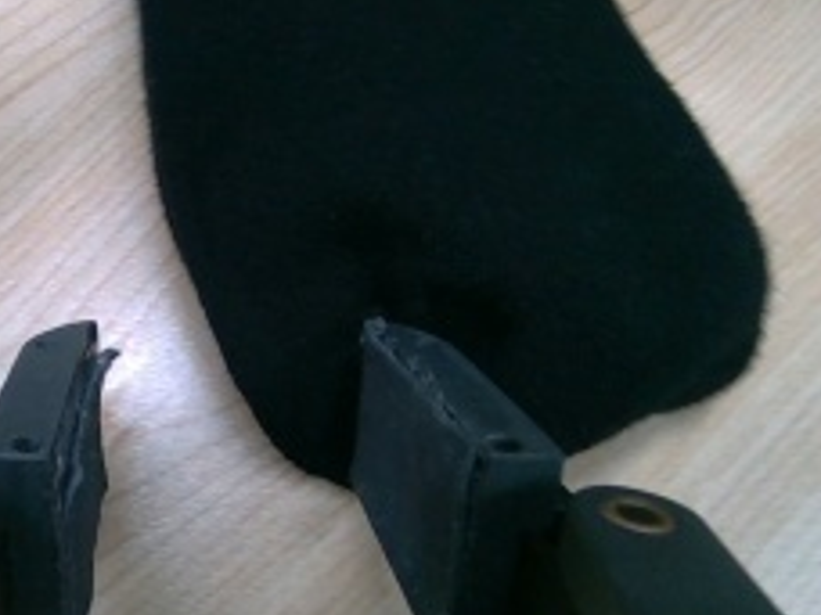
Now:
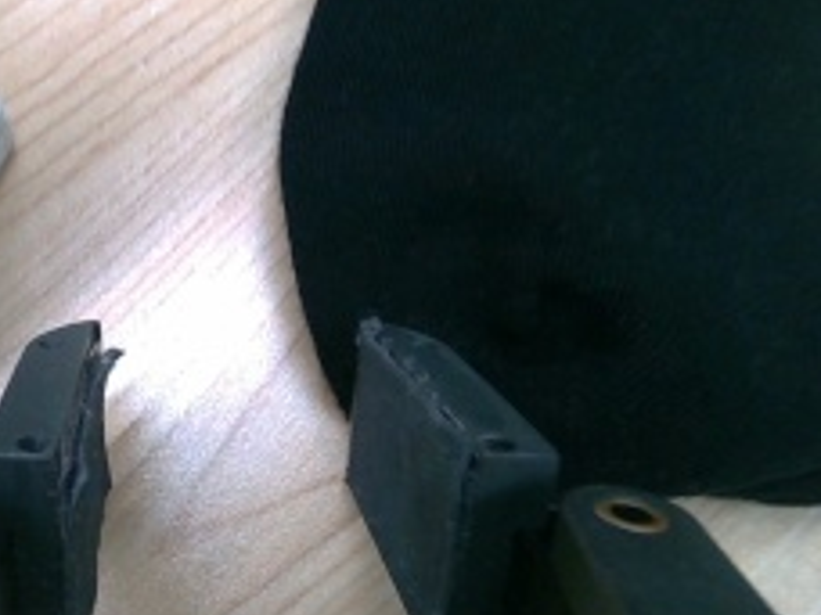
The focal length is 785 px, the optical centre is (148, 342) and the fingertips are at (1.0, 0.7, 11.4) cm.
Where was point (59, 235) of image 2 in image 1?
out of view
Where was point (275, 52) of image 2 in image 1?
[77, 77]
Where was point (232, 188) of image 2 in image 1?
[27, 213]
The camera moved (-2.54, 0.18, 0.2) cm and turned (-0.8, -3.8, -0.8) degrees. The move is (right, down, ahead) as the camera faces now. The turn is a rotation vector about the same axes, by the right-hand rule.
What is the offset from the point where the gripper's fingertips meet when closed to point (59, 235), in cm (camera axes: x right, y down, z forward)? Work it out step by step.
Same point in image 1: out of view, so can't triangulate
Depth ~ 12.9 cm
Right of the camera = (x - centre x) * depth / focal length = (59 - 148) * 12.9 / 785 = -1.5 cm
Down from the camera = (y - centre y) * depth / focal length = (235 - 342) * 12.9 / 785 = -1.8 cm
Offset = (right, down, depth) - fingertips = (-1.5, -1.8, 12.9) - (1.0, 0.7, 11.4) = (-2.5, -2.5, 1.5) cm
Between the fingers? no
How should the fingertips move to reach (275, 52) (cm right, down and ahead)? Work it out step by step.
Same point in image 1: (77, 77)
Lens distortion: small
Without the rotation = (77, 77) rotated by (0.8, 3.8, 0.8) degrees = (133, 65)
Parallax in x = 133 - 275 = -142 px
Pixels from centre = 133 - 148 = -15 px
Depth = (focal length * move right - pixels from centre * move ahead) / parallax = (785 * (-2.54) - (-15) * 0.2) / (-142) = (-1993.9 - (-3)) / (-142) = -1990.9 / (-142) = 14.0 cm
Right of the camera = (x - centre x) * depth / focal length = (275 - 148) * 14.0 / 785 = 2.3 cm
Down from the camera = (y - centre y) * depth / focal length = (52 - 342) * 14.0 / 785 = -5.2 cm
Offset = (right, down, depth) - fingertips = (2.3, -5.2, 14.0) - (1.0, 0.7, 11.4) = (1.3, -5.9, 2.6) cm
Between the fingers? no
